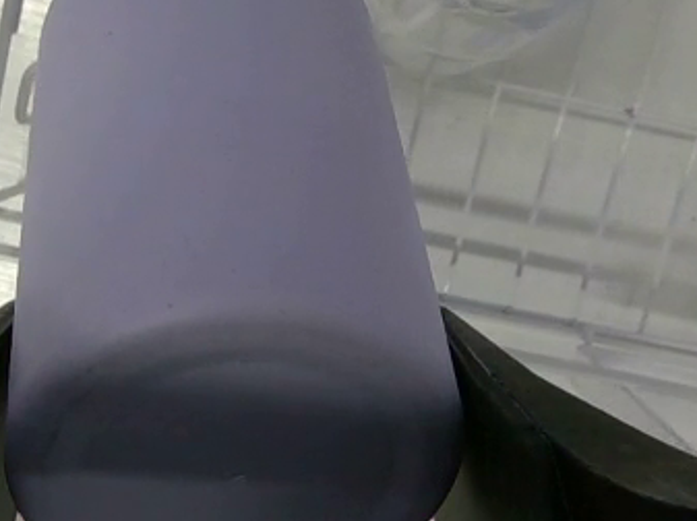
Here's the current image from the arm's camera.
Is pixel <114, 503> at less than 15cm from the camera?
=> yes
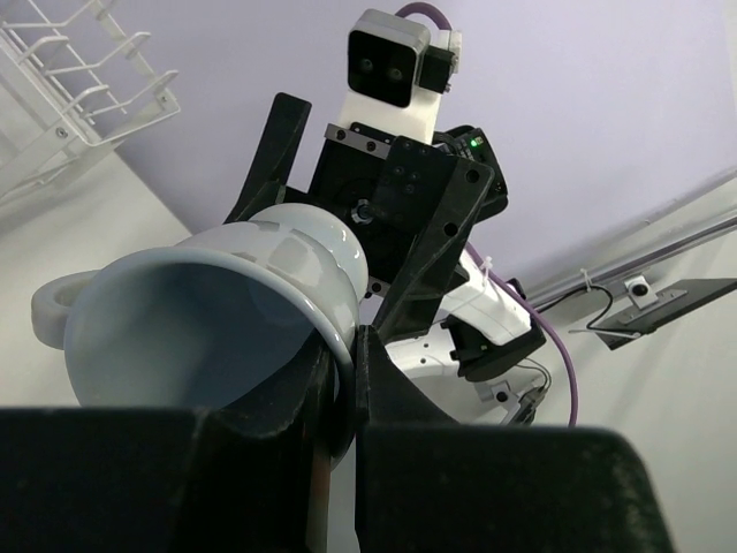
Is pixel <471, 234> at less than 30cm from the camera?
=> no
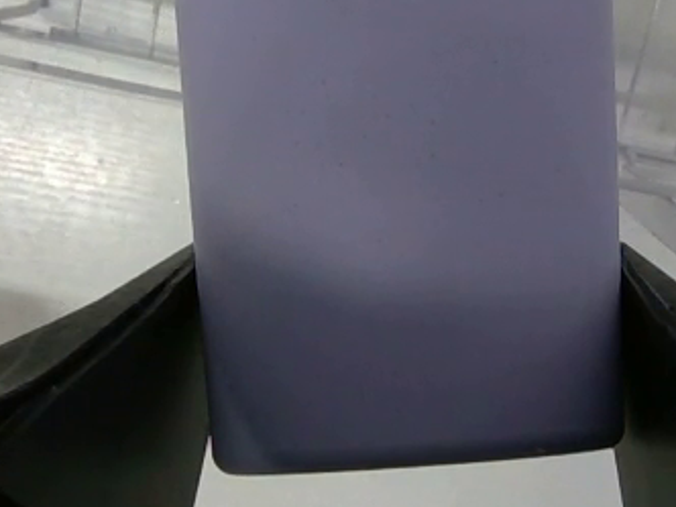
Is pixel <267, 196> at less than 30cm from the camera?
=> yes
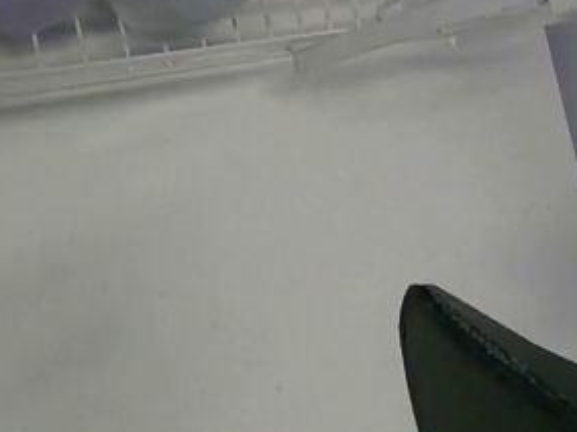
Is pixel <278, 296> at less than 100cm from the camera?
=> yes
